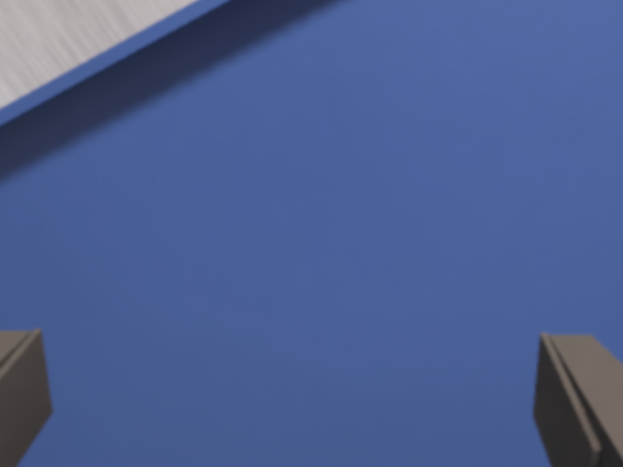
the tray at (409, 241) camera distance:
18.7 cm.
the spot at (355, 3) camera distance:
17.1 cm.
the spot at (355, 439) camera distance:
20.5 cm.
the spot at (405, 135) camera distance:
17.9 cm.
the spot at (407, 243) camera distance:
18.7 cm.
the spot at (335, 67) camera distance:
17.6 cm.
